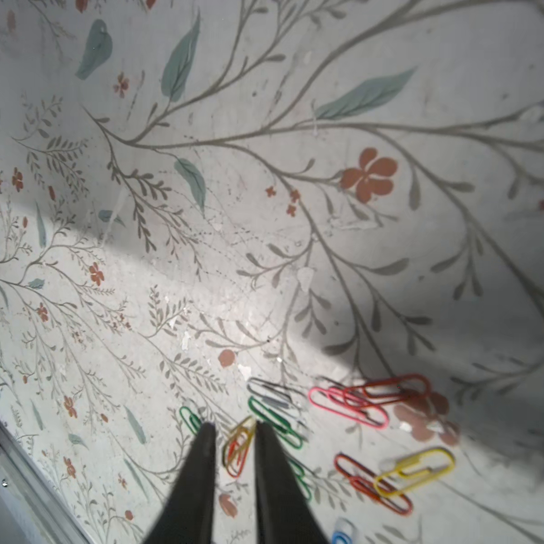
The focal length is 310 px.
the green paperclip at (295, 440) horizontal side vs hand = right
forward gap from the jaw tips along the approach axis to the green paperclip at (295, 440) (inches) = 0.9
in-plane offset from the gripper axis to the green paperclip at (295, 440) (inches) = 0.9 right, 1.2 down
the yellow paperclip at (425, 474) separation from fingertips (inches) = 2.6
